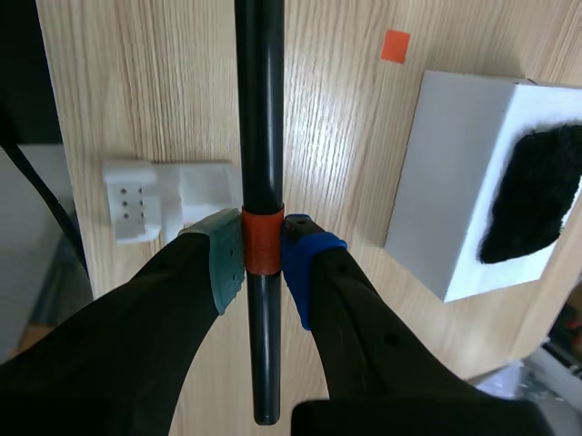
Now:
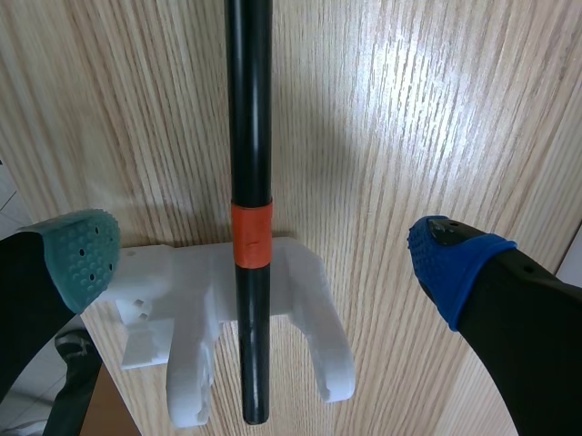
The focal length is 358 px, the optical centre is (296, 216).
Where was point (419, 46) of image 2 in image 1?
[300, 54]
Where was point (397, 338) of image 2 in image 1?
hidden
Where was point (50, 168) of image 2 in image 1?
[83, 100]
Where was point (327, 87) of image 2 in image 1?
hidden
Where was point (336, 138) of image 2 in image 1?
hidden
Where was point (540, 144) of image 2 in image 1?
[369, 118]
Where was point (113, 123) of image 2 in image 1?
[129, 76]
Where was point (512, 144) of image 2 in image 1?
[354, 116]
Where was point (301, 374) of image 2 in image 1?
hidden
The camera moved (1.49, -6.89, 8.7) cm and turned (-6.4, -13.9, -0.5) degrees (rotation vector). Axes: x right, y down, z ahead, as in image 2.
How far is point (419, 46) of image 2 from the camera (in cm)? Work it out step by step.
Match in image 1: (300, 54)
Lens distortion: small
With the camera's turn undone = (300, 54) rotated by (6.4, 13.9, 0.5) degrees = (394, -3)
Disparity in y = -3 - 46 = -49 px
Pixels from centre = -3 - 216 = -219 px
Depth = (focal length × move down - pixels from centre × move ahead) / disparity = (358 × (-6.89) - (-219) × 8.7) / (-49) = (-2466.62 - (-1905.3)) / (-49) = -561.32 / (-49) = 11.5 cm
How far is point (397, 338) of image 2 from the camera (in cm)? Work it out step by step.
Match in image 1: hidden, so can't triangulate
Depth ≈ 20.1 cm
